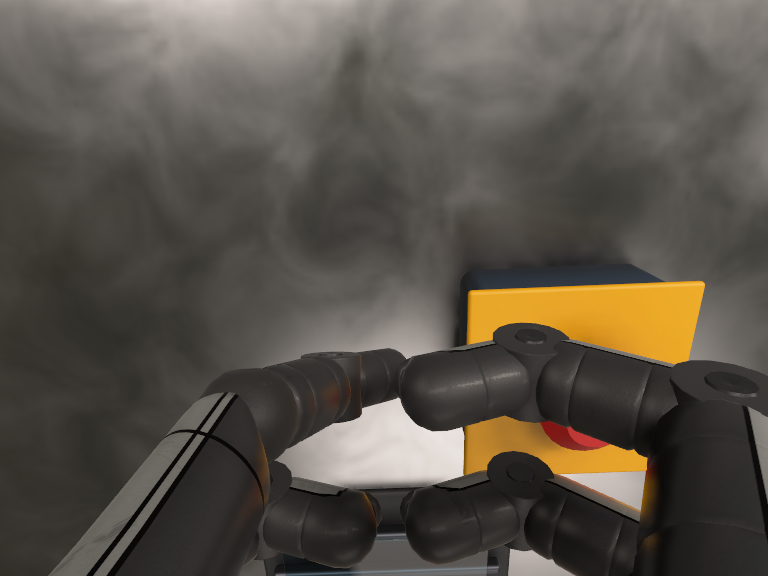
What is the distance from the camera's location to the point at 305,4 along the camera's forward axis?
198 mm

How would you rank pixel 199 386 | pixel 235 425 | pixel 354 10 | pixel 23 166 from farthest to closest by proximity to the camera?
pixel 199 386 → pixel 23 166 → pixel 354 10 → pixel 235 425

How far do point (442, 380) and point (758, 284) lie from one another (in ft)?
0.862

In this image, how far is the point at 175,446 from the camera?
61 mm

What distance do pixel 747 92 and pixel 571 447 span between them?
0.640 feet

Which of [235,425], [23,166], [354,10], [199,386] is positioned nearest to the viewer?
[235,425]

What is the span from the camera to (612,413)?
0.077m

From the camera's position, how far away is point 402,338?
0.842 feet

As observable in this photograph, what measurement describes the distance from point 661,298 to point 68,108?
0.984 feet

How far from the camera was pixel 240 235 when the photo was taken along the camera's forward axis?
0.771 ft

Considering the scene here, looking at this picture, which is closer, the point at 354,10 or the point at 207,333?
the point at 354,10

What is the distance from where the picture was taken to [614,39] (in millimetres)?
204

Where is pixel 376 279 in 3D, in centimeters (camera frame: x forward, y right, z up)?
(24.4, -0.4, 0.5)

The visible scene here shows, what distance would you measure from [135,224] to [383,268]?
137 mm

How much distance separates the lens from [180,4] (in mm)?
198

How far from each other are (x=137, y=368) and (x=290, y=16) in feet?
0.709

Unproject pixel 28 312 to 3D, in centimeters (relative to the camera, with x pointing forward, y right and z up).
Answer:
(25.0, -20.8, -1.4)

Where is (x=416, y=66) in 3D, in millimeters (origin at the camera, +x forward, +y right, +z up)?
(207, 16, 107)

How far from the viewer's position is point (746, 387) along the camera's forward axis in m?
0.069

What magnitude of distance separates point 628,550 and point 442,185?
0.583ft

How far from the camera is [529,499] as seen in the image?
0.319ft

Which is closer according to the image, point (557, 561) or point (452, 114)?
point (557, 561)

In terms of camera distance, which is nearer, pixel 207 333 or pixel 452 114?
pixel 452 114
